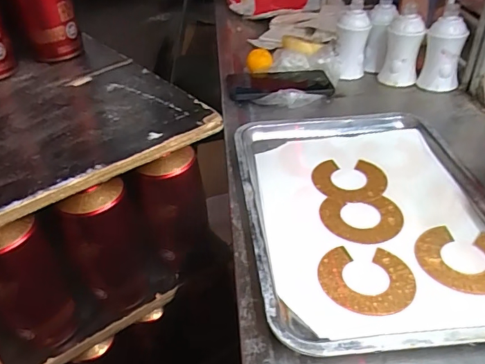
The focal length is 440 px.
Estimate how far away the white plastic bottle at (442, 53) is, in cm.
66.8
